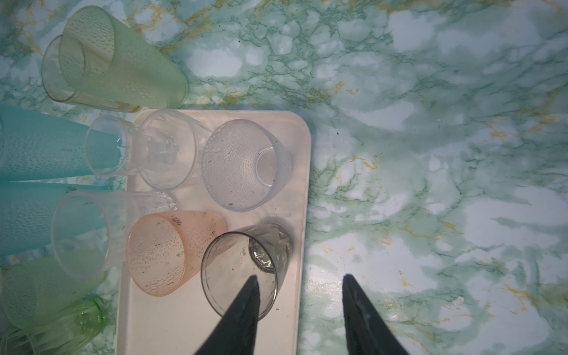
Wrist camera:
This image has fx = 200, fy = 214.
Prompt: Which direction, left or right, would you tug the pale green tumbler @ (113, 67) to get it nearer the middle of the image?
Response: Right

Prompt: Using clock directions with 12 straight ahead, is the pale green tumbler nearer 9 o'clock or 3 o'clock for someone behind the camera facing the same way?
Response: 9 o'clock

